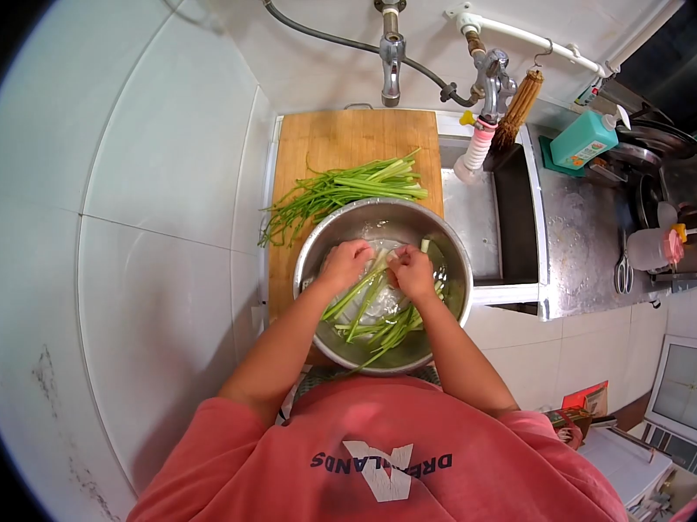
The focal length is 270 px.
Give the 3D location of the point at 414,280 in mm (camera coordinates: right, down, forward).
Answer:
(104, 30, 416)

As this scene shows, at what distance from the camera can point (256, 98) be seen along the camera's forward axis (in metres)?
0.475

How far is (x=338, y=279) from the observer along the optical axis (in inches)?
16.97

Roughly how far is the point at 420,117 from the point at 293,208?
35.0 centimetres

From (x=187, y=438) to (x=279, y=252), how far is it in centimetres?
40.2

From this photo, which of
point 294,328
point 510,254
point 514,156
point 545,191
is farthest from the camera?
point 510,254

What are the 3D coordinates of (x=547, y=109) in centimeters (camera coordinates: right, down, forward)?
(49.8, -39.4, 45.8)

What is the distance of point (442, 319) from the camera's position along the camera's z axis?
36.6cm

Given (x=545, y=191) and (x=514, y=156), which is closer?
(x=545, y=191)

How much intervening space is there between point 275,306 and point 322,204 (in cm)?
23.0

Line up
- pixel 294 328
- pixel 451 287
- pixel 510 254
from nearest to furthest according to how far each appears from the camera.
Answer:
pixel 294 328 → pixel 451 287 → pixel 510 254

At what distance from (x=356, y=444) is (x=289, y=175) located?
51.0 cm

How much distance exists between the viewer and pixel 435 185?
0.519 meters

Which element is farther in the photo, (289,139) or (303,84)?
(289,139)

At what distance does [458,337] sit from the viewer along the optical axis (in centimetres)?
34.1

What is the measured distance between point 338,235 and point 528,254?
469 millimetres

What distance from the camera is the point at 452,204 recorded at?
73.9cm

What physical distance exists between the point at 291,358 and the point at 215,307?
0.503ft

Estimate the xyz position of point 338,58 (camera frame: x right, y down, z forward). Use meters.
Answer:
(-0.029, -0.383, 0.401)

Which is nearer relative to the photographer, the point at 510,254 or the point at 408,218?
the point at 408,218

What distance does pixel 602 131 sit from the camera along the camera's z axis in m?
0.313

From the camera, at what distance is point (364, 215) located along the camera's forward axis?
488mm

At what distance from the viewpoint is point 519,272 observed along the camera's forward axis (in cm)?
60.7
